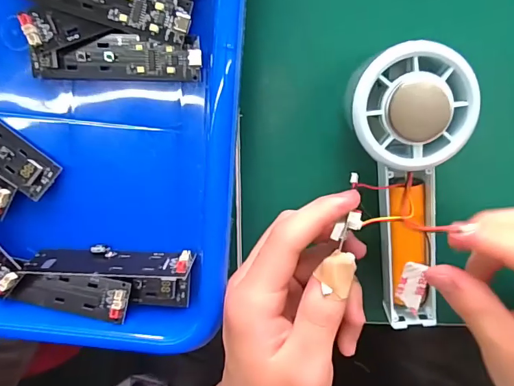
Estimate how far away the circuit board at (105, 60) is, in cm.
22.6
